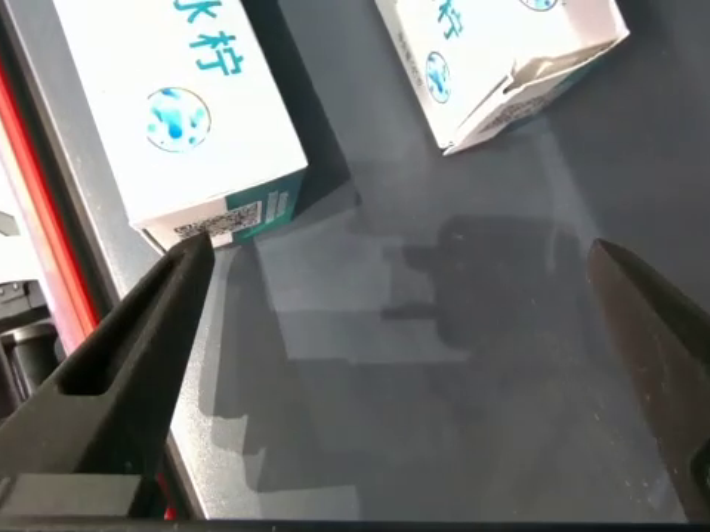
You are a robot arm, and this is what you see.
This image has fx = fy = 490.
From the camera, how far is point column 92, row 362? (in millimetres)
83 mm
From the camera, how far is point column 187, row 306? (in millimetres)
106 mm
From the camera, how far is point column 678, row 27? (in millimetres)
195 mm
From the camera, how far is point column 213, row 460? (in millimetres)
145 mm
